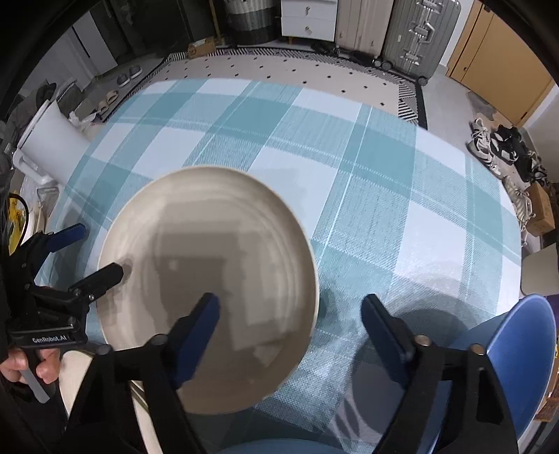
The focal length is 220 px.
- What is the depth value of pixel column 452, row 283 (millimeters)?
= 167
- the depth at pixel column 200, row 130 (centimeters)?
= 22.7
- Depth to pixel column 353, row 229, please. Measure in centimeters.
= 18.6
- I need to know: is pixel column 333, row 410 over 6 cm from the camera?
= yep
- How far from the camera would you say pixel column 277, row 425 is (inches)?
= 5.5
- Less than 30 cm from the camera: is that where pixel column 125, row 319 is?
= yep
